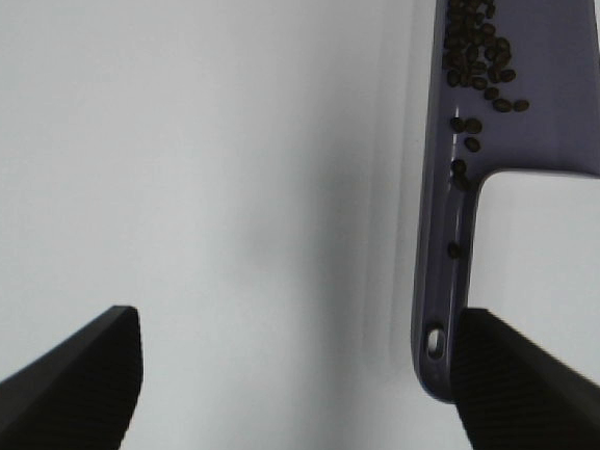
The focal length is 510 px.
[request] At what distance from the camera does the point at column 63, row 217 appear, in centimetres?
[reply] approx. 33.0 centimetres
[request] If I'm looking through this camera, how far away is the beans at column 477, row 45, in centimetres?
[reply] approx. 32.4 centimetres
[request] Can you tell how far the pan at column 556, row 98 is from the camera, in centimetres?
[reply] approx. 32.7 centimetres
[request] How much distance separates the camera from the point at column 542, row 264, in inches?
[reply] approx. 13.2 inches
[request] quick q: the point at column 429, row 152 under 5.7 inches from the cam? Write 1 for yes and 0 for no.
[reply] 0
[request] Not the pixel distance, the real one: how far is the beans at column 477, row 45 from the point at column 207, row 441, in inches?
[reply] approx. 12.1 inches
